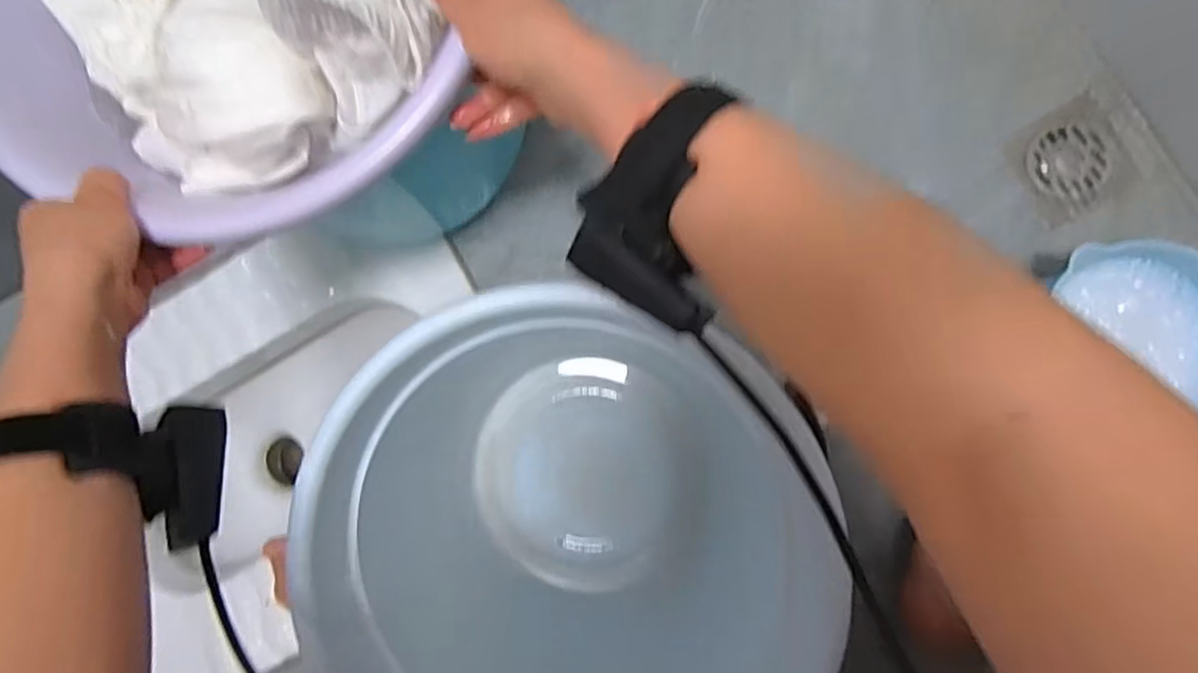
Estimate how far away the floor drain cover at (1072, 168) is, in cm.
62.5
